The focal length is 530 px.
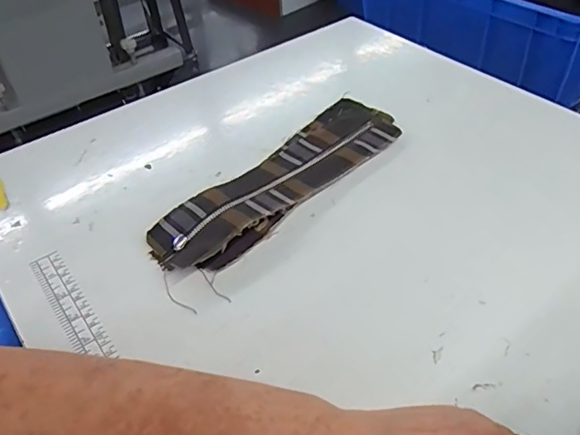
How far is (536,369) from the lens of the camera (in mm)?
329

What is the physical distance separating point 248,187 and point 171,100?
7.66 inches

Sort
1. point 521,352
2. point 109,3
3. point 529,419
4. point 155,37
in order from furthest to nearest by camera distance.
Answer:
point 155,37 > point 109,3 > point 521,352 > point 529,419

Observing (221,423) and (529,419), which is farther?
(529,419)

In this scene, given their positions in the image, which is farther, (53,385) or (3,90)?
(3,90)

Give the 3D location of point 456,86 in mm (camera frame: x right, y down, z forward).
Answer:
(178, -139, 563)

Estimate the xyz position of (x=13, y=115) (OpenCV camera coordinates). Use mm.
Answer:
(-884, -325, 1687)

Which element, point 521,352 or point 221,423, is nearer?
point 221,423

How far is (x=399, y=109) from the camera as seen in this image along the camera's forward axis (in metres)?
0.549

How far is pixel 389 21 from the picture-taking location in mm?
1147

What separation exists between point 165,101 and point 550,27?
2.167ft

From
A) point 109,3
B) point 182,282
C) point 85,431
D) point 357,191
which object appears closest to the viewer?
point 85,431

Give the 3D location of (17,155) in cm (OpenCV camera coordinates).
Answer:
(-26.8, -6.1, 52.0)

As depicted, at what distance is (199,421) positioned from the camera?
0.241 metres

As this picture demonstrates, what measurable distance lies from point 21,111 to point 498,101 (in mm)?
1573

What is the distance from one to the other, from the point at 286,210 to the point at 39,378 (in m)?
0.235

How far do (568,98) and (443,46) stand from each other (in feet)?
0.844

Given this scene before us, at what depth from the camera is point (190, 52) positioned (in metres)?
2.078

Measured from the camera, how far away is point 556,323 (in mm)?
353

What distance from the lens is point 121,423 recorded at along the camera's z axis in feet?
0.776

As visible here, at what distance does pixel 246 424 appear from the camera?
0.797 feet

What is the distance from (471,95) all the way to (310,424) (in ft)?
1.406

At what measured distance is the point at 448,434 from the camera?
245mm
